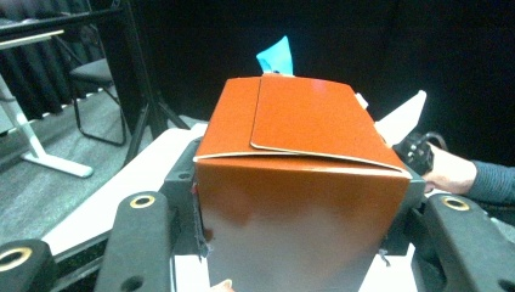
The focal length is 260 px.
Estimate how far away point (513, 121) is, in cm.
103.5
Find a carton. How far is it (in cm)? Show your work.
Pixel: (303, 178)
Edge pixels: (198, 182), (408, 182)
Span in pixels = 408 - 198 = 210 px
Real span ≈ 5.3 cm
Depth = focal length * real span / span in pixels = 260 * 5.3 / 210 = 6.6 cm
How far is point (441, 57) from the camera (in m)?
1.002
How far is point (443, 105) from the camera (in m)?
1.088
